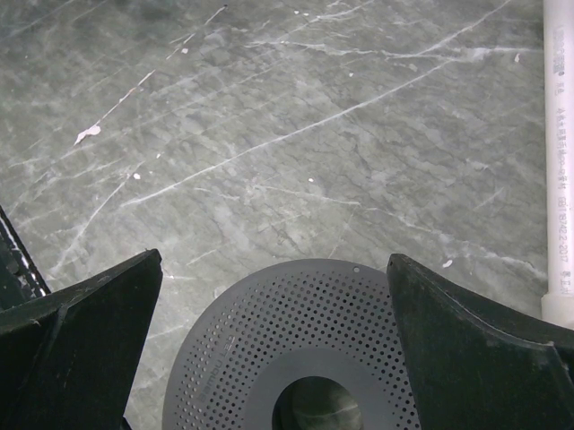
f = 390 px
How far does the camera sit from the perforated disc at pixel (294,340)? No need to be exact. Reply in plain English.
Close to 244 millimeters.
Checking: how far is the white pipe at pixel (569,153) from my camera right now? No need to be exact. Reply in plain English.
The white pipe at pixel (569,153) sits about 272 millimeters away.
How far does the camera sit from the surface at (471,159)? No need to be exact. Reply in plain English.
Looks like 313 millimeters.
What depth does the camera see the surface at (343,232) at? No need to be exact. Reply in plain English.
Somewhere near 321 millimeters.
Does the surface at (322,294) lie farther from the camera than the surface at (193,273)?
No.
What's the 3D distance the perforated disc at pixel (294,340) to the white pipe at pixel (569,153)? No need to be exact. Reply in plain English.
I get 231 millimeters.
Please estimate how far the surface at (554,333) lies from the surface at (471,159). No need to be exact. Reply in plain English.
268 millimeters or so.
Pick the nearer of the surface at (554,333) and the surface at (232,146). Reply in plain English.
Pretty sure it's the surface at (554,333).
